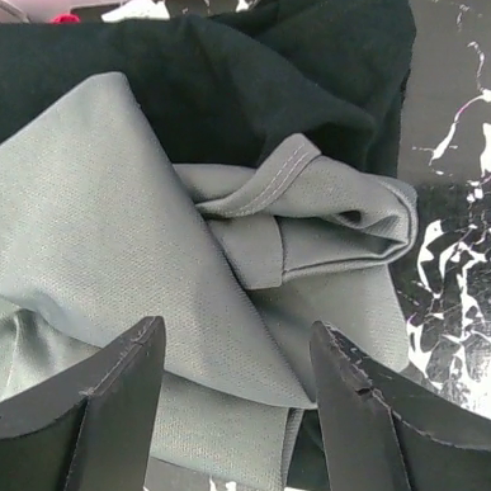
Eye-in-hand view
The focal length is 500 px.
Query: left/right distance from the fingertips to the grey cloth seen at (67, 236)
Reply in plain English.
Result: 6.8 centimetres to the left to line up with the grey cloth seen at (67, 236).
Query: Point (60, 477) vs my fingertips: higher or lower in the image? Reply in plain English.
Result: Point (60, 477) is lower in the image.
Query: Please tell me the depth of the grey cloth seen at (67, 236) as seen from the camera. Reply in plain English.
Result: Maybe 19.6 centimetres.
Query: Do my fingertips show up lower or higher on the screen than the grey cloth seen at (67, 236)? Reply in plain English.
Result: In the image, the fingertips appear lower than the grey cloth seen at (67, 236).
